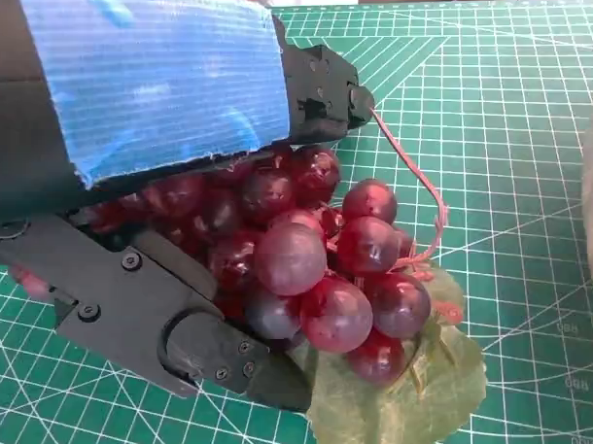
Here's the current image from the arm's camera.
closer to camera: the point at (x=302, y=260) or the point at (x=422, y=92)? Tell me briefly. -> The point at (x=302, y=260), by the look of it.
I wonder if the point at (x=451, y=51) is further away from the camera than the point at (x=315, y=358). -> Yes
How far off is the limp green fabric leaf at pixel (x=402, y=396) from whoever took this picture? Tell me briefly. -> About 105 mm from the camera.
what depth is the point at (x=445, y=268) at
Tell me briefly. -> The depth is 140 mm.
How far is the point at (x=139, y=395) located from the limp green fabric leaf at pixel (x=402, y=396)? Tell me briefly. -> Roughly 85 mm.
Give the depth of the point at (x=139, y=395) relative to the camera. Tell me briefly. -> Its depth is about 126 mm.
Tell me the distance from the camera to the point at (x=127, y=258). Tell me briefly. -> Around 73 mm.
